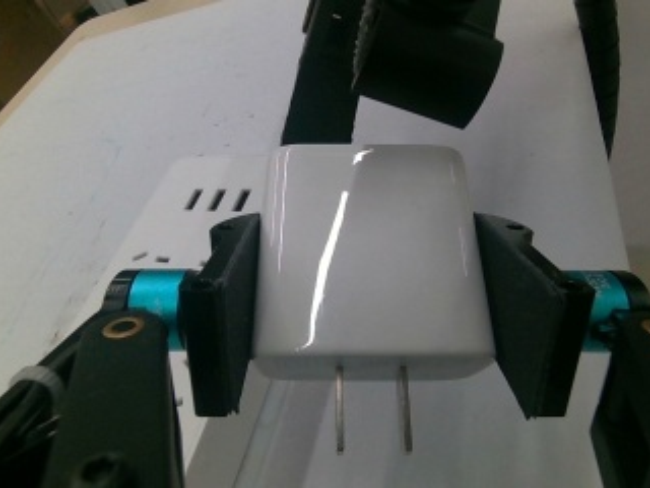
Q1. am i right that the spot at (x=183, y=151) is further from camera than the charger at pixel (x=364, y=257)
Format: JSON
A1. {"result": true}

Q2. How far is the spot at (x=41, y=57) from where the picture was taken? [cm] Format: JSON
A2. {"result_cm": 228.9}

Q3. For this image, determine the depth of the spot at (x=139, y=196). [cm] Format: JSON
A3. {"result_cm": 28.5}

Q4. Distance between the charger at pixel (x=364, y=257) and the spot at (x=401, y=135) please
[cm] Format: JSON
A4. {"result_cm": 16.9}

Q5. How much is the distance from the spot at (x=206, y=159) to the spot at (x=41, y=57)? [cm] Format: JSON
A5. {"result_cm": 266.7}

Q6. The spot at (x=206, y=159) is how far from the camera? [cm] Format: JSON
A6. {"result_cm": 22.9}

